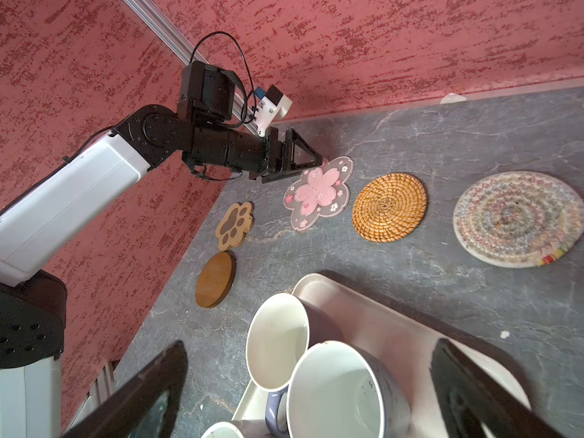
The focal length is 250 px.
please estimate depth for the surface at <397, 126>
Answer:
41.4cm
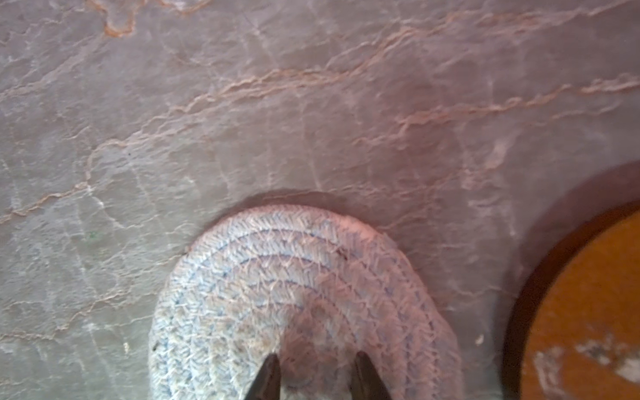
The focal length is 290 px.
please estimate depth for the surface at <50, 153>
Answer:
11.9cm
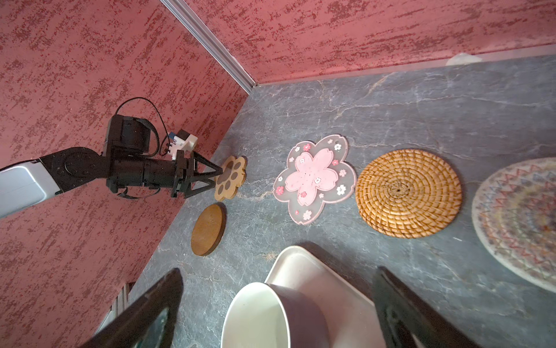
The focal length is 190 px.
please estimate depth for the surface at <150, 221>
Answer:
61.9cm
